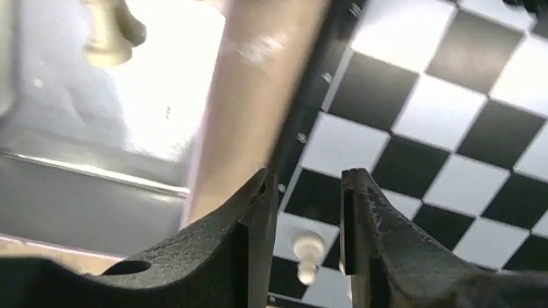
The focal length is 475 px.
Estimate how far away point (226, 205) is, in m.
0.108
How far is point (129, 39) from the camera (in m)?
0.200
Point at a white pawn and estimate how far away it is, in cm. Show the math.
Location: (308, 247)
Opposite edges: (306, 232), (314, 279)
Apparent size = √((314 − 306)² + (279 − 232)²) = 48 px
Physical size ≈ 2.4 cm
Depth = focal length × physical size / apparent size = 475 × 2.4 / 48 = 23.8 cm
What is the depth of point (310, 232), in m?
0.245
